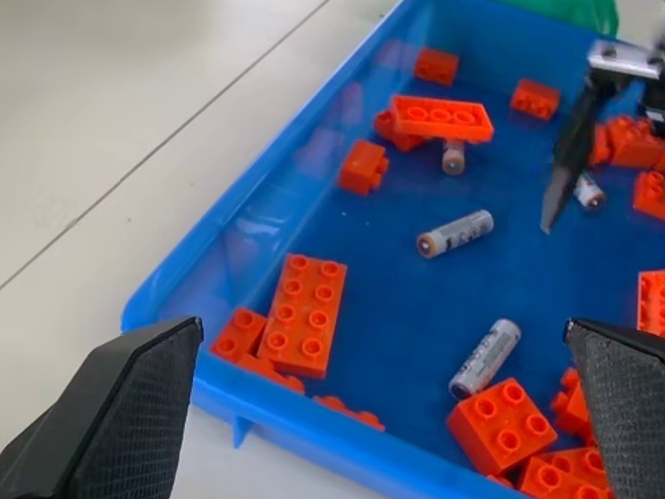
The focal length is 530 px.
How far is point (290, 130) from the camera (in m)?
0.243
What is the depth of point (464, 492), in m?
0.153
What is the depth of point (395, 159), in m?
0.324
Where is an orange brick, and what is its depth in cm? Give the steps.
Position in the image: (507, 424)
Edge pixels: (475, 395), (525, 462)
Apparent size = √((525 - 475)² + (462 - 395)²) = 84 px
Physical size ≈ 3.0 cm
Depth = focal length × physical size / apparent size = 530 × 3.0 / 84 = 18.9 cm
